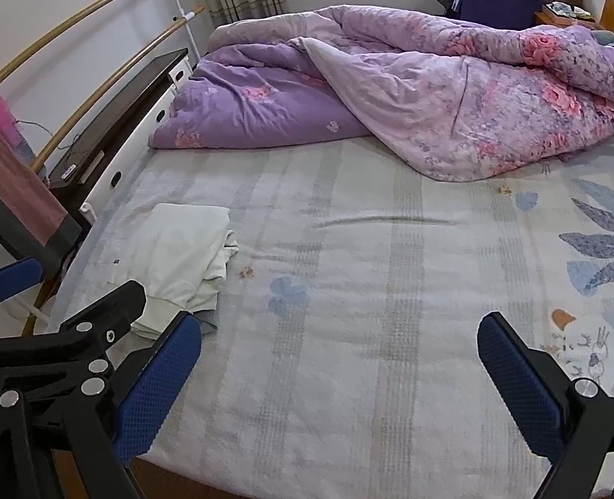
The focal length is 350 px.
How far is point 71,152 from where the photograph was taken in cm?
166.4

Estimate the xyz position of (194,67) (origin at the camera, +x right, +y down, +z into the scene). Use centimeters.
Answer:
(-97.4, -148.2, 247.3)

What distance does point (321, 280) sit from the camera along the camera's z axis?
71.4cm

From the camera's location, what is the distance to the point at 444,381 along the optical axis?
53.2 centimetres

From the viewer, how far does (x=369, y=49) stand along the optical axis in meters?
1.168

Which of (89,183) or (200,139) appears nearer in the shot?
(200,139)

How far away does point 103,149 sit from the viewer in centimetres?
169.6

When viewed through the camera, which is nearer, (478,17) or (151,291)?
(151,291)

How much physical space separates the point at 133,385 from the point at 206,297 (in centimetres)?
59.3

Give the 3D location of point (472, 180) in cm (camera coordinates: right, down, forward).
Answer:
(40.8, -16.7, 77.4)

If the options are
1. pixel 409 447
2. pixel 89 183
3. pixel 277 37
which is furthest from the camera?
pixel 89 183

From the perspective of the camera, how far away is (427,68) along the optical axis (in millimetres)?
859

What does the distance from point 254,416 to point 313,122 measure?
78.6cm

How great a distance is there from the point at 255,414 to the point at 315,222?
0.451 metres

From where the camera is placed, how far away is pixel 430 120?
834 millimetres

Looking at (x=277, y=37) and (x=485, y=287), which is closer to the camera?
(x=485, y=287)

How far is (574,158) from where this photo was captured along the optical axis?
73.2 centimetres

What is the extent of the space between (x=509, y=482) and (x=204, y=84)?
1.472 metres

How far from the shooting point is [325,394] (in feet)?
1.890

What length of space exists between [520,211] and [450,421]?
0.498 m

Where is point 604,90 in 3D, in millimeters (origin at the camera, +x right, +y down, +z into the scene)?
(808, -418, 600)

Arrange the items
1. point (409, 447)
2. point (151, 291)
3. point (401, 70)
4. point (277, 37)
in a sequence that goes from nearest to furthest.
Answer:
point (409, 447) < point (151, 291) < point (401, 70) < point (277, 37)

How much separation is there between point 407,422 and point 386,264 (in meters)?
0.322
